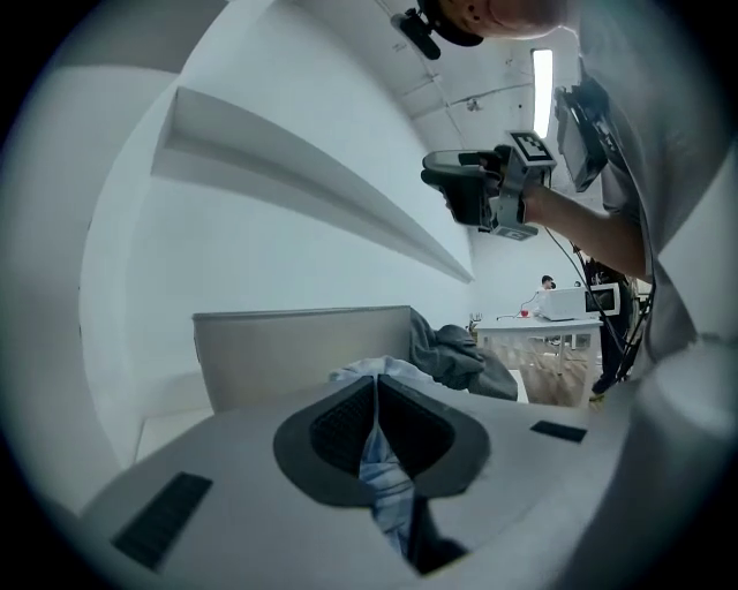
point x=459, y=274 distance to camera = 2.886 meters
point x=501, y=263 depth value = 3.636 meters
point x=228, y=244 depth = 0.358 meters
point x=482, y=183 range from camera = 0.207 meters
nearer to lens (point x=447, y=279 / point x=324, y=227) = point x=324, y=227
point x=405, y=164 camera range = 0.993 meters
